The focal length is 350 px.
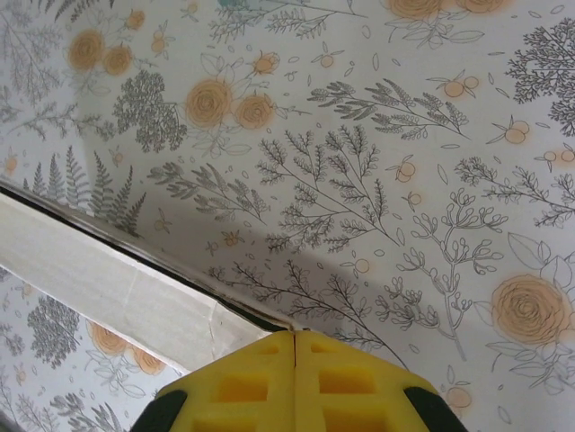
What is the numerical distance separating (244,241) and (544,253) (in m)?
0.188

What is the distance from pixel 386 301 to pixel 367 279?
0.058ft

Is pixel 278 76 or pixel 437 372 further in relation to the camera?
pixel 278 76

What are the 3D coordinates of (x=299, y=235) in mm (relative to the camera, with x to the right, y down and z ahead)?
(7, 14, 244)

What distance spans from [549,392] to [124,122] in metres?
0.354

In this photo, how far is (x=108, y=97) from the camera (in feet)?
1.013

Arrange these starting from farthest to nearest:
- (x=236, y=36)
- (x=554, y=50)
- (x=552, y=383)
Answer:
(x=236, y=36)
(x=554, y=50)
(x=552, y=383)

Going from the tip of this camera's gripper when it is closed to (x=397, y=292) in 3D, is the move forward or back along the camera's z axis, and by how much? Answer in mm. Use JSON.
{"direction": "forward", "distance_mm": 128}

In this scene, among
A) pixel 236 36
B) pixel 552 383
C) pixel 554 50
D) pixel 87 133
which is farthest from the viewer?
pixel 87 133

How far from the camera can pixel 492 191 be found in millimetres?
214

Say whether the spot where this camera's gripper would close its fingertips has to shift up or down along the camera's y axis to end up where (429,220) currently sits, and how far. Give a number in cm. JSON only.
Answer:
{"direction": "up", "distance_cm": 3.2}

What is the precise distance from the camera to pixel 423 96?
232 mm

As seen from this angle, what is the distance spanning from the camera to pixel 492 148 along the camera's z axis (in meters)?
0.216

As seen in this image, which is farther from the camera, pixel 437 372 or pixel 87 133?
pixel 87 133

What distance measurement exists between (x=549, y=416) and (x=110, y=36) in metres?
0.431

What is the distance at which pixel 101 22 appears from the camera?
0.322 metres

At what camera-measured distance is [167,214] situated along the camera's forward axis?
0.276 metres

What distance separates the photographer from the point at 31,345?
11.73 inches

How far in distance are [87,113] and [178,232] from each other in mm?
148

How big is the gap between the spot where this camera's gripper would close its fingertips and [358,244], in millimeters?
147

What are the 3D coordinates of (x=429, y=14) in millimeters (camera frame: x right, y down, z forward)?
(96, -138, 238)

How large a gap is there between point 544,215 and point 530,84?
82 mm

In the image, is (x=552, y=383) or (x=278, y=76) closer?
(x=552, y=383)

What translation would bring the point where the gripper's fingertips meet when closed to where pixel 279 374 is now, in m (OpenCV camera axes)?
(-0.003, -0.004, -0.025)

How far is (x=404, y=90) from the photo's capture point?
9.31 inches

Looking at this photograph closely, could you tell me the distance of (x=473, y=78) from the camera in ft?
0.737

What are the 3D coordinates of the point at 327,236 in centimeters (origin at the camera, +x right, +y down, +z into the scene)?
(2.5, 1.4, 23.9)
